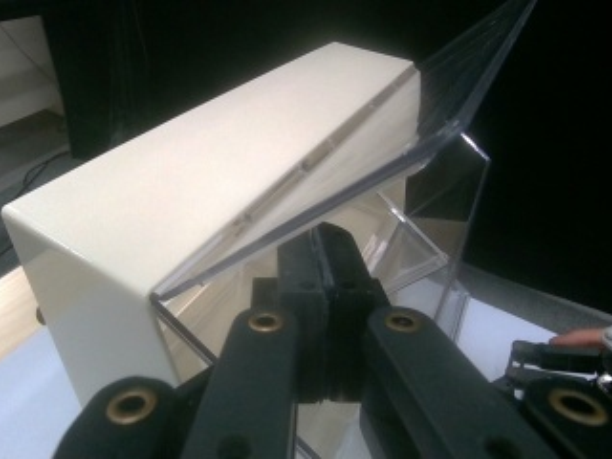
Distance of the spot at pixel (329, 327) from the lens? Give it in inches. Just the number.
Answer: 3.1
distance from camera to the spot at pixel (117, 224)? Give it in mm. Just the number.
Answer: 128
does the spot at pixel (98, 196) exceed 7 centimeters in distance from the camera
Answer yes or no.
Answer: Yes
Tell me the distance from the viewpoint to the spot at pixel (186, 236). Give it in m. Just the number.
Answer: 0.129
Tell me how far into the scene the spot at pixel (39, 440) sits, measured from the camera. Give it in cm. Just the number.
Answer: 29.4
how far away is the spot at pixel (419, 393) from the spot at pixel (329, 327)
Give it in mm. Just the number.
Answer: 25
